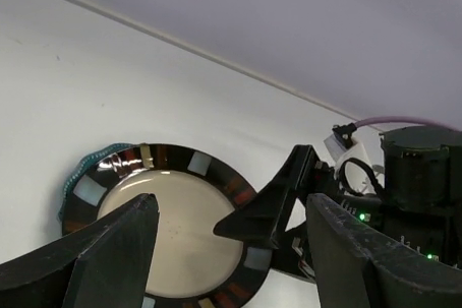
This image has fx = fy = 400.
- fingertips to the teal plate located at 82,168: 31.2 centimetres
